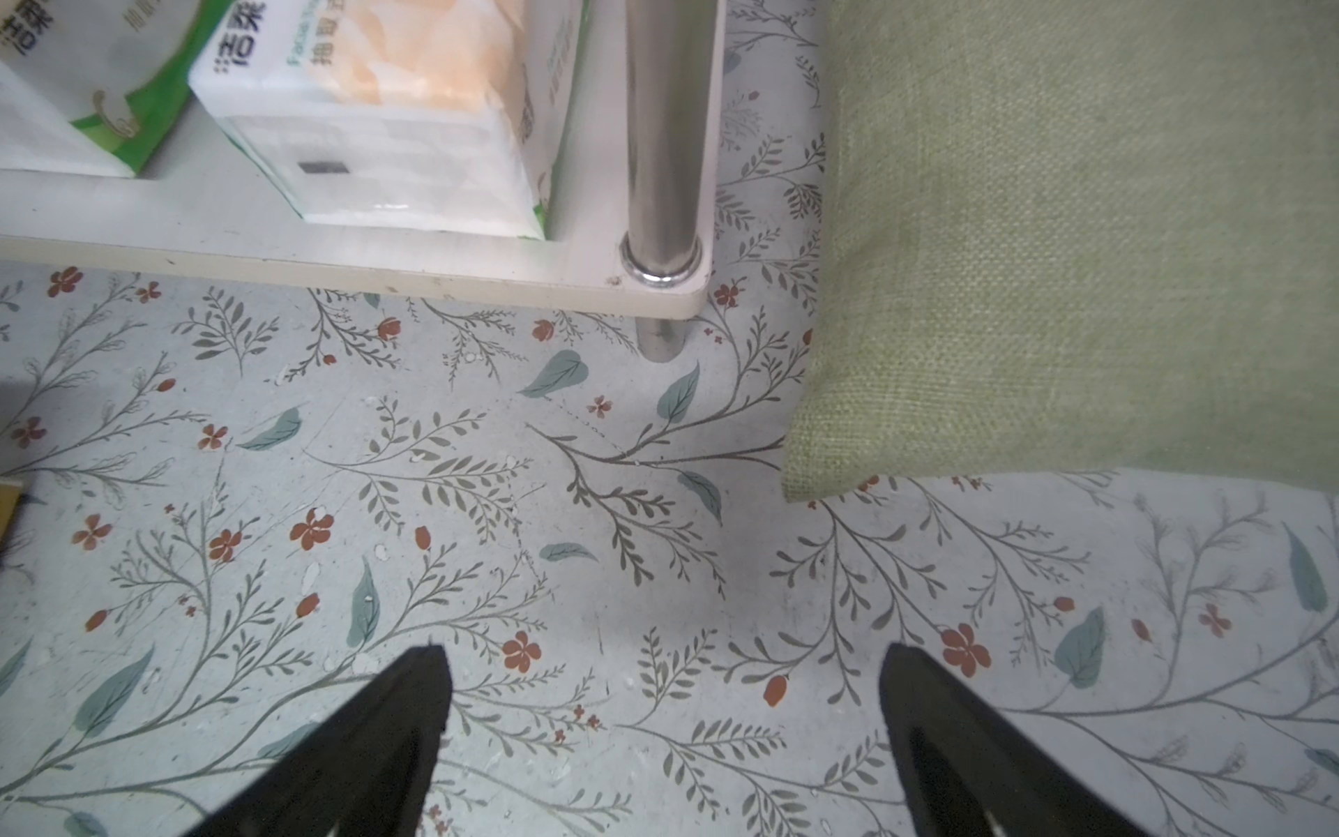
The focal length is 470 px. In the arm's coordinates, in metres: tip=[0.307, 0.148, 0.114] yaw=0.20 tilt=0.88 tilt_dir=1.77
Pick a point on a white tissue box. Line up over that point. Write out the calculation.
White tissue box: at (392, 106)
Going straight down, the gripper lands at: (667, 655)
Error right in the image: about -0.075 m
Error up in the image: about 0.132 m
Image right, in the arm's axes = (cos(yaw), sin(yaw)) = (cos(0.20), sin(0.20)) = (0.980, 0.199)
Image up, in the arm's axes = (-sin(yaw), cos(yaw)) = (-0.199, 0.980)
Move = error right * image right + error up * image up = -0.075 * (0.980, 0.199) + 0.132 * (-0.199, 0.980) = (-0.100, 0.114) m
Goal = tip + move = (0.307, 0.148) + (-0.100, 0.114) = (0.207, 0.262) m
Distance to move = sqrt((-0.100)^2 + 0.114^2) = 0.152 m
Lined up already (within 0.02 m)? 0.152 >= 0.02, so no
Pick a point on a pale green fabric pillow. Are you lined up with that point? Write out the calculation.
Pale green fabric pillow: at (1081, 277)
Going straight down, the gripper lands at: (667, 655)
Error right in the image: about 0.113 m
Error up in the image: about 0.091 m
Image right, in the arm's axes = (cos(yaw), sin(yaw)) = (cos(0.20), sin(0.20)) = (0.980, 0.199)
Image up, in the arm's axes = (-sin(yaw), cos(yaw)) = (-0.199, 0.980)
Move = error right * image right + error up * image up = 0.113 * (0.980, 0.199) + 0.091 * (-0.199, 0.980) = (0.093, 0.112) m
Goal = tip + move = (0.307, 0.148) + (0.093, 0.112) = (0.400, 0.260) m
Distance to move = sqrt(0.093^2 + 0.112^2) = 0.146 m
Lined up (within 0.02 m)? 0.146 >= 0.02, so no
